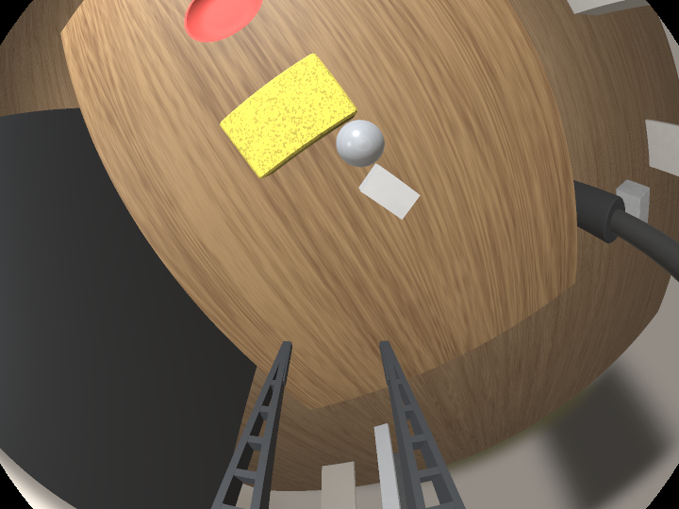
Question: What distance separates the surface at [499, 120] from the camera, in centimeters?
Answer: 21.2

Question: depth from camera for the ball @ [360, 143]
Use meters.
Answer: 0.189

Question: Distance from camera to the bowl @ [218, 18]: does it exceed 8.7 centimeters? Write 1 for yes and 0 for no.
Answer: 1

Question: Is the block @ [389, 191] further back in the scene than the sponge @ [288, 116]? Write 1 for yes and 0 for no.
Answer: 1

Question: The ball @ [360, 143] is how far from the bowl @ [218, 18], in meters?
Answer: 0.221

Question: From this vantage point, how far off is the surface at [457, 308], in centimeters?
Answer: 31.9

